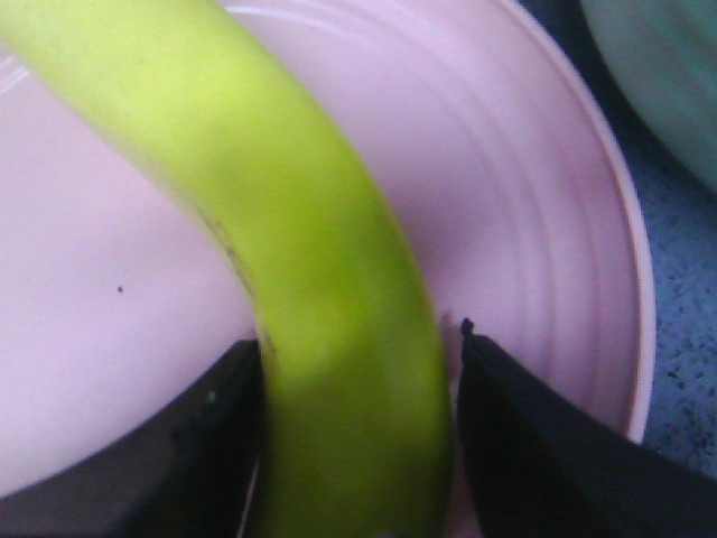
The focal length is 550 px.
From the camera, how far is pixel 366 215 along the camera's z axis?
0.111 metres

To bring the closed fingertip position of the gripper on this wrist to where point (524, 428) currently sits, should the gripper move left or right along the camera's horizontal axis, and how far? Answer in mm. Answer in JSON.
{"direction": "right", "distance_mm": 24}

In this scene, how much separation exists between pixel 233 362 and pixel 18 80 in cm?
10.4

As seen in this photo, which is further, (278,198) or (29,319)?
(29,319)

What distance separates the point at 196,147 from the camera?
10.4 centimetres

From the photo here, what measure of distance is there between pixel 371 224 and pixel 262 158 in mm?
25

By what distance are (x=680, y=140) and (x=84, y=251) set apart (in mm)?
142

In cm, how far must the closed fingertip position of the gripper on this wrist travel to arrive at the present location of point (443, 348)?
2.5

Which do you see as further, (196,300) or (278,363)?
(196,300)

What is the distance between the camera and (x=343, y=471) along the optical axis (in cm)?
10.1

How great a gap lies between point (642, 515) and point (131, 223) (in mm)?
126

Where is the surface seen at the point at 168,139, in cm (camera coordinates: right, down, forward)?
(-3.6, -2.0, 10.5)

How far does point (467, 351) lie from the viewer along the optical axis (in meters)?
0.107

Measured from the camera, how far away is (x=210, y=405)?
8.4 centimetres

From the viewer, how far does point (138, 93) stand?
10.5cm

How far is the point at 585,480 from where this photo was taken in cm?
6.3

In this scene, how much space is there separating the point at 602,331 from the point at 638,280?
0.014 metres

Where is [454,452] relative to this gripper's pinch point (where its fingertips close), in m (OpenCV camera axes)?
(0.021, 0.011, 0.003)

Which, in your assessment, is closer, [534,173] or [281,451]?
[281,451]

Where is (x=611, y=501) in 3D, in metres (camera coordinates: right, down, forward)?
(0.026, 0.026, 0.057)

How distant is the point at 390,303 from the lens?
10.7 centimetres

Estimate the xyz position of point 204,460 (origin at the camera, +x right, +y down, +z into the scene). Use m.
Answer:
(-0.020, 0.028, 0.073)

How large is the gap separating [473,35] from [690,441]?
0.110 meters

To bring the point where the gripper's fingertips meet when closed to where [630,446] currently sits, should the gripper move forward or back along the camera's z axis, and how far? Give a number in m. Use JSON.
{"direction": "back", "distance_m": 0.044}

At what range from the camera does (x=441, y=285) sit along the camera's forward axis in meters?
0.132
